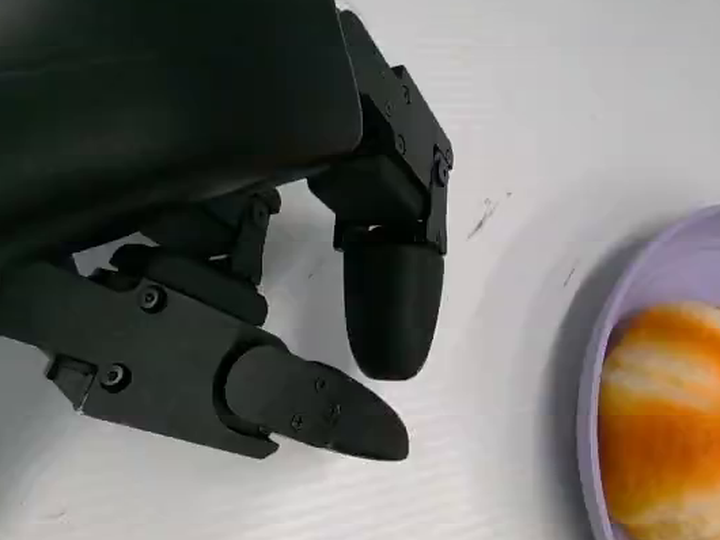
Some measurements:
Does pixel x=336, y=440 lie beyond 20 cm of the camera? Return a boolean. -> False
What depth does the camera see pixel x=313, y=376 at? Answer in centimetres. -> 10.4
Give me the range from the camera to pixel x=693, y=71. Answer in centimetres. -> 26.5
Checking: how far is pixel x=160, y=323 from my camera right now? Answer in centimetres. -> 8.5
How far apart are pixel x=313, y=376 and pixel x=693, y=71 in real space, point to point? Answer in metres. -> 0.268
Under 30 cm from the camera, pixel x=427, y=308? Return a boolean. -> True
